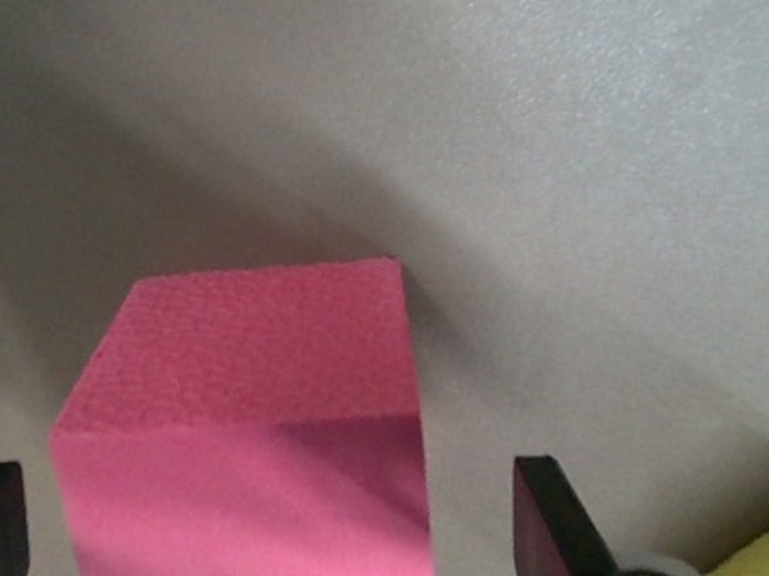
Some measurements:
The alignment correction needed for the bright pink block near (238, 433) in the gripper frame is 0.3 cm to the left and 2.3 cm up.
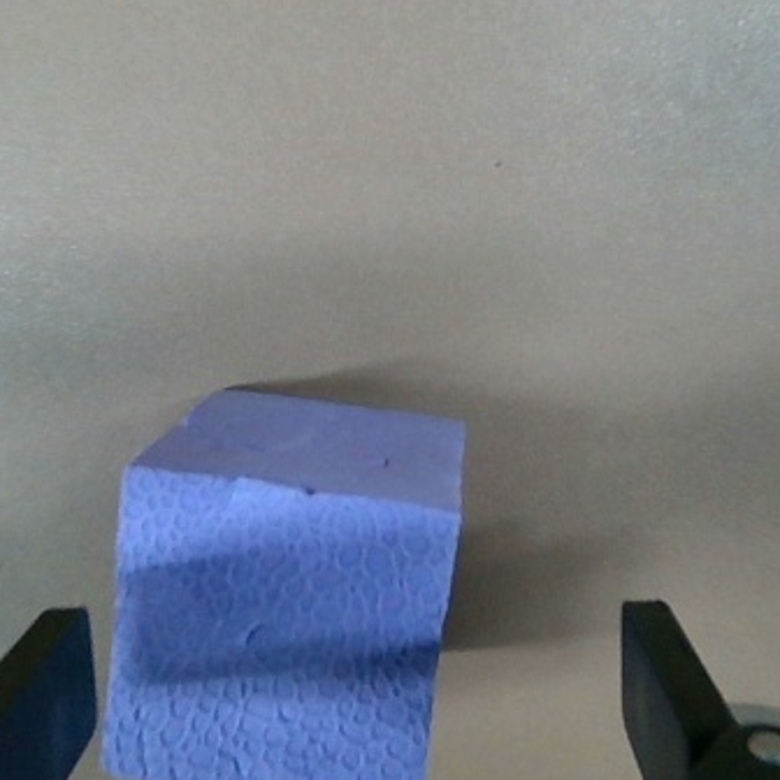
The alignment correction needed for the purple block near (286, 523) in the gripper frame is 1.1 cm to the left and 2.2 cm up.
